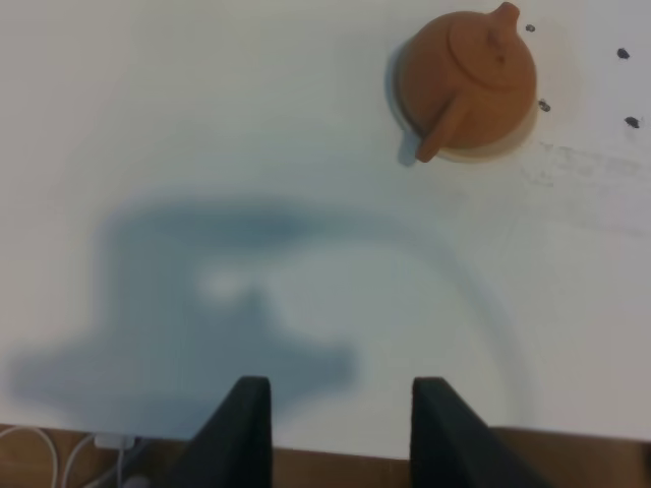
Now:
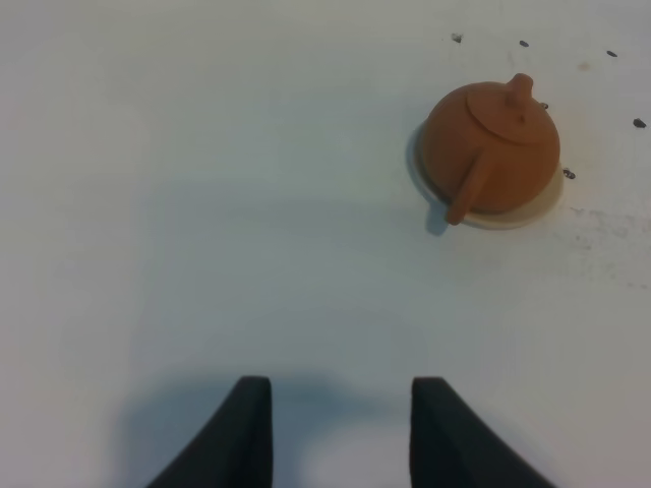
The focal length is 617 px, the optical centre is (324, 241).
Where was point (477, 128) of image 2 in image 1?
[456, 67]
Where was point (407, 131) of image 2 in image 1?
[388, 53]
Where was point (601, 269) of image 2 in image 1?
[561, 208]
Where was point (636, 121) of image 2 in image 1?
[620, 51]
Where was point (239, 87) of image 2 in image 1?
out of view
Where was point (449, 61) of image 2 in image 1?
out of view
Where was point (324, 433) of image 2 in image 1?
[289, 357]
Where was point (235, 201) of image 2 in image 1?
[210, 125]
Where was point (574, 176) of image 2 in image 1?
[549, 108]
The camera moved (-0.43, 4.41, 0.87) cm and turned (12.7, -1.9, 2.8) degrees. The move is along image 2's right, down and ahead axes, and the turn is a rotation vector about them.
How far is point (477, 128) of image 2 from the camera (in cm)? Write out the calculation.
Match in image 1: (456, 67)
Lens distortion: small
Corrected for the turn = (456, 67) rotated by (-12.7, 1.9, -2.8) degrees = (467, 201)
Parallax in y = 201 - 128 = 73 px
Pixels from centre = 201 - 241 = -40 px
Depth = (focal length * move down - pixels from centre * move ahead) / parallax = (617 * 4.41 - (-40) * 0.87) / 73 = (2720.97 - (-34.8)) / 73 = 2755.77 / 73 = 37.8 cm
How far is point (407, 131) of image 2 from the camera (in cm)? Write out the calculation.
Match in image 1: (388, 53)
Lens distortion: small
Corrected for the turn = (388, 53) rotated by (-12.7, 1.9, -2.8) degrees = (400, 192)
Parallax in y = 192 - 131 = 61 px
Pixels from centre = 192 - 241 = -49 px
Depth = (focal length * move down - pixels from centre * move ahead) / parallax = (617 * 4.41 - (-49) * 0.87) / 61 = (2720.97 - (-42.63)) / 61 = 2763.6 / 61 = 45.3 cm
